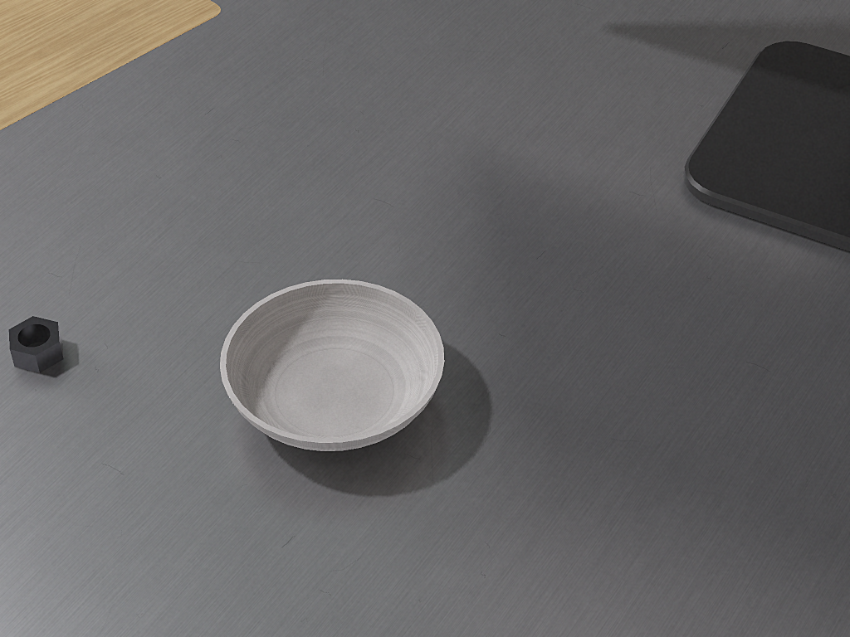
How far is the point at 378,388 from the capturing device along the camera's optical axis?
0.82 m

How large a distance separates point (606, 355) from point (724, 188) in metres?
0.15

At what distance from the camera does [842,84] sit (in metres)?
0.99

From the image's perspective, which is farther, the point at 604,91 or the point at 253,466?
the point at 604,91

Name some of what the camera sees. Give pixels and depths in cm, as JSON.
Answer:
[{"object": "nut", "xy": [33, 335], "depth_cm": 84.1}]

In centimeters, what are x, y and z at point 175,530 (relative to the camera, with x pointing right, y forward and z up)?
(-11.9, 75.8, -10.2)

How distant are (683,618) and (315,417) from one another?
210 millimetres

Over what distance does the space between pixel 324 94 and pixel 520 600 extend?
395 mm

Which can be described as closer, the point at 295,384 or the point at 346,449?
the point at 346,449

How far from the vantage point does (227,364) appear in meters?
0.80

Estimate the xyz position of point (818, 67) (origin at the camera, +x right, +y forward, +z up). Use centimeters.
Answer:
(24.8, 100.0, 15.9)

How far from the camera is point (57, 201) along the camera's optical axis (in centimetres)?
92.5

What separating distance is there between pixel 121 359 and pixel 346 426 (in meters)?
0.13

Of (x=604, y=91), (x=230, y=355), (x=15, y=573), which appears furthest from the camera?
(x=604, y=91)

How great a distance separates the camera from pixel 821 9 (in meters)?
1.06

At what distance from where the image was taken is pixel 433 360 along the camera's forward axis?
804 millimetres

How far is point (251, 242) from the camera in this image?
90.0 centimetres

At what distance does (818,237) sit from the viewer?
35.31 inches
